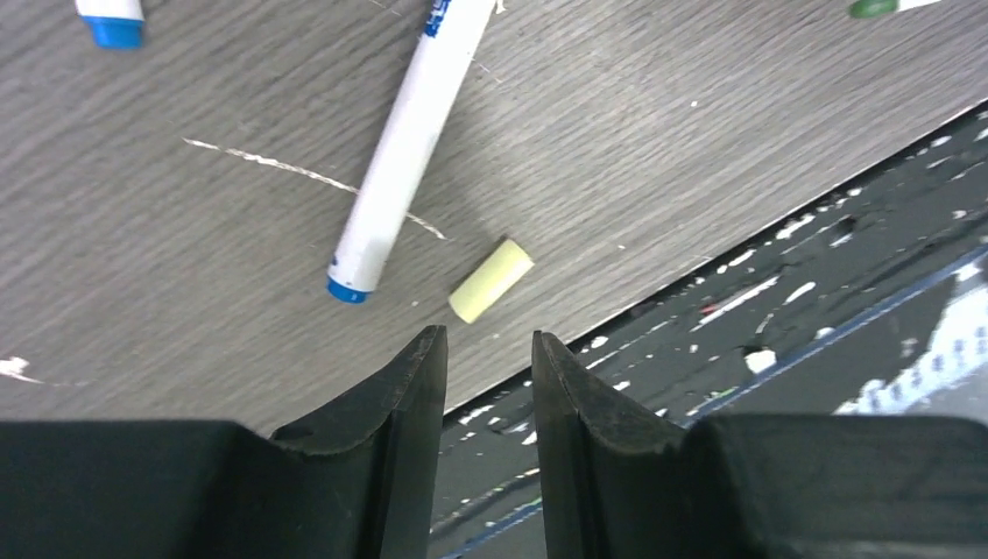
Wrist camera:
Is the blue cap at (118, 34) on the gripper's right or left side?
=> Aligning the TCP with the blue cap at (118, 34) requires a shift to the left.
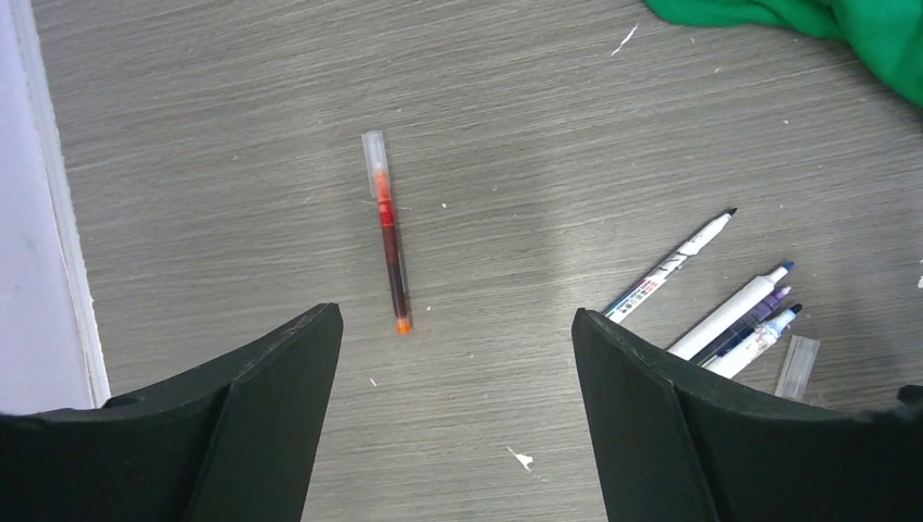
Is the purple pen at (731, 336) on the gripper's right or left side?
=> Aligning the TCP with the purple pen at (731, 336) requires a shift to the right.
